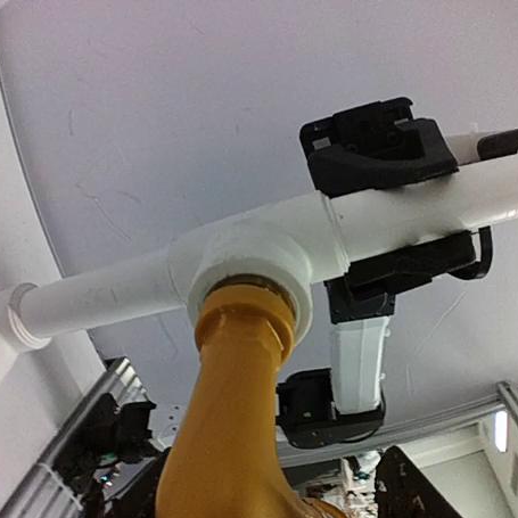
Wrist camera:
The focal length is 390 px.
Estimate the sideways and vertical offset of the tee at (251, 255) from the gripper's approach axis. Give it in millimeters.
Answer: It's 11 millimeters to the left and 41 millimeters up.
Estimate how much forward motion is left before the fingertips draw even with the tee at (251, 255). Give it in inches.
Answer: 1.6 inches ahead.
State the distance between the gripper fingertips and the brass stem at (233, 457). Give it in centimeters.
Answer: About 3.6 centimeters from the brass stem at (233, 457).
